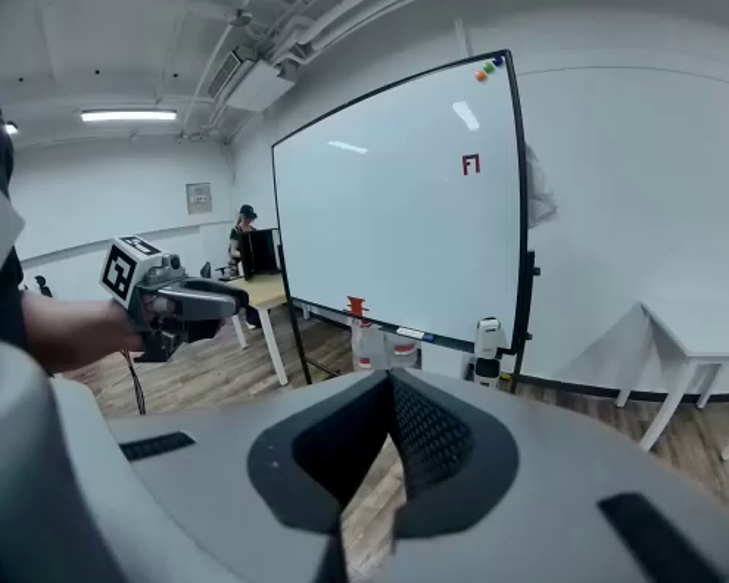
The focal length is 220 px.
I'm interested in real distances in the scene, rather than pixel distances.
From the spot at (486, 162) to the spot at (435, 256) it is 0.33 m.
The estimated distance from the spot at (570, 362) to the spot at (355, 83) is 2.99 m.
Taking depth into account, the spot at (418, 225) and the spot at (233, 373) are 2.24 m apart.
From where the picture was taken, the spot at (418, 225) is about 0.69 m away.
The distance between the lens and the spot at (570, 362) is 1.16 m.
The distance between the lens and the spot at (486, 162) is 0.49 m.
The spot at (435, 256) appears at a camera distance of 0.69 m.
